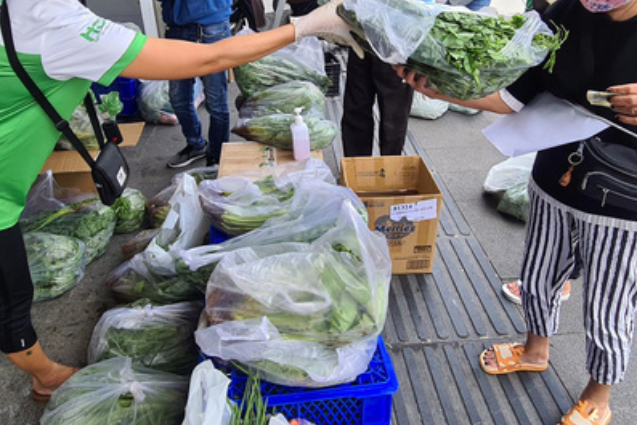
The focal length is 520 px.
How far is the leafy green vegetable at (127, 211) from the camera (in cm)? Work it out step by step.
Edges: (129, 187), (129, 233)
Physical span ≈ 28.4 cm
Span in the image = 233 - 187 = 46 px
Distance from the camera = focal length × physical span / span in the image = 520 × 28.4 / 46 = 321.0 cm
